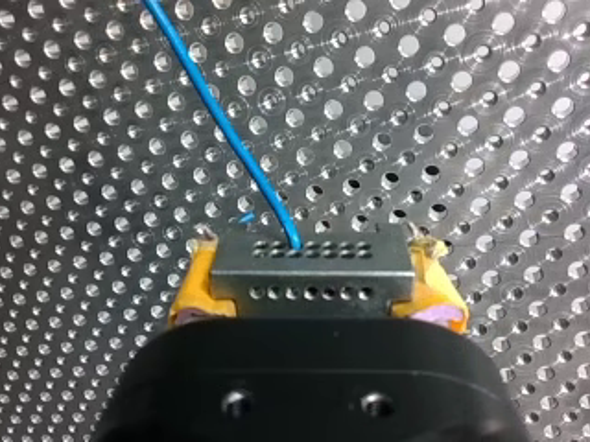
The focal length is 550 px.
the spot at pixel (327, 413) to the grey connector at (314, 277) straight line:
4 centimeters
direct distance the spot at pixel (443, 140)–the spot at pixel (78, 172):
20 centimeters
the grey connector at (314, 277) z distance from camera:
11 centimeters
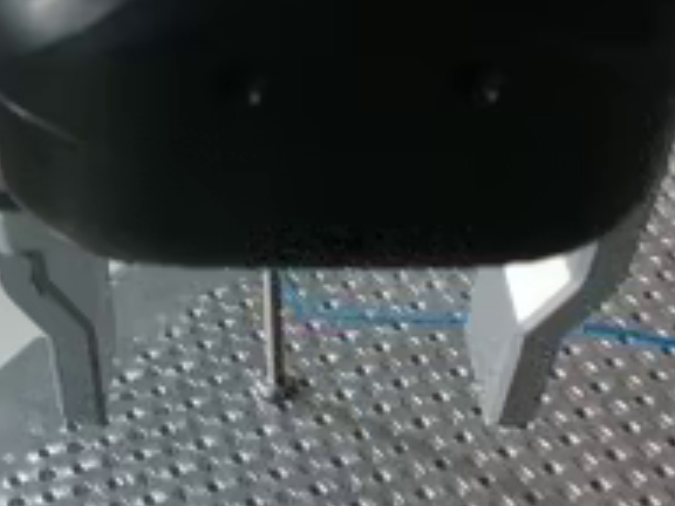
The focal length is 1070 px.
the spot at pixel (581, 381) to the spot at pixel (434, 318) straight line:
8 centimeters
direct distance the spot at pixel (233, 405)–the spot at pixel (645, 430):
18 centimeters
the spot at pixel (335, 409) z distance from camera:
50 centimeters
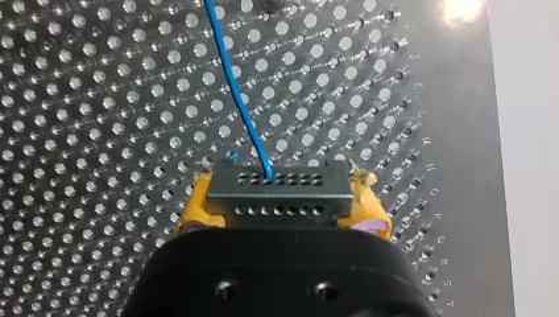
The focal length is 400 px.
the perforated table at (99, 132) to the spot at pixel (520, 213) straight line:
35 centimeters
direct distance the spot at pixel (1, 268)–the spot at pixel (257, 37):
30 centimeters
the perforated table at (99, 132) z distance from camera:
31 centimeters
